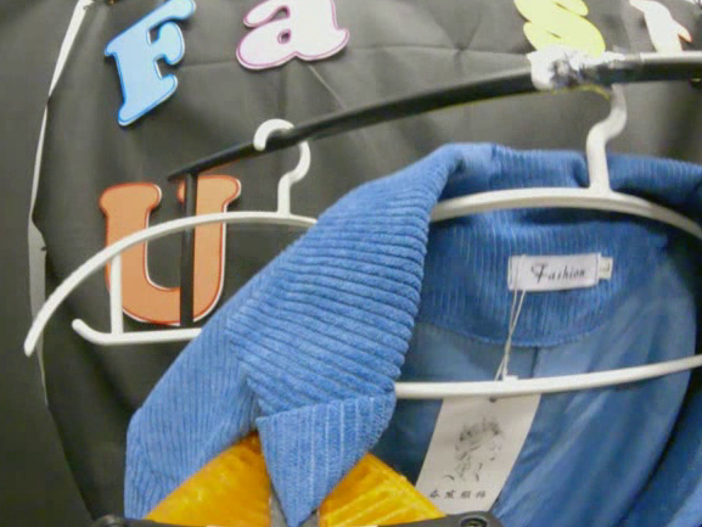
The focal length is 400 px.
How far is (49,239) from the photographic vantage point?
2.036 feet

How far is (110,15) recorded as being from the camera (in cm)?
61.9

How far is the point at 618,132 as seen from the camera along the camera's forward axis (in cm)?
14.4

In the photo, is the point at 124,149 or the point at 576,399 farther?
the point at 124,149

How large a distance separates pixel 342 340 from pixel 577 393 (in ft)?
0.42

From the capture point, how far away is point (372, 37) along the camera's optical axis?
0.58 m

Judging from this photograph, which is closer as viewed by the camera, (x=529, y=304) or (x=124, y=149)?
(x=529, y=304)

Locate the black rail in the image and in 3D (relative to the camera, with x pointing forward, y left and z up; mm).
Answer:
(444, 95), at (190, -54, 103)

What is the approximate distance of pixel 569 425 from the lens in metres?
0.15

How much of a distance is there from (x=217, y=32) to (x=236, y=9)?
75 millimetres

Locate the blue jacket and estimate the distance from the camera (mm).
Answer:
(310, 345), 112 mm

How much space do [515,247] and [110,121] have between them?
2.607ft

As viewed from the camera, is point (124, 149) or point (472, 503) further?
point (124, 149)

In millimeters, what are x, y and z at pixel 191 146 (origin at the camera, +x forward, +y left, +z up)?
(616, 277, 236)

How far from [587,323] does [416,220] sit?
0.10 m

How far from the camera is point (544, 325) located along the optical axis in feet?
0.49

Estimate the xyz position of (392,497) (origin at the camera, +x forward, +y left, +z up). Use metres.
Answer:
(0.088, -0.014, -0.072)

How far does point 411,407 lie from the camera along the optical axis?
16.5cm

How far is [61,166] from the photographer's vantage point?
0.61 metres
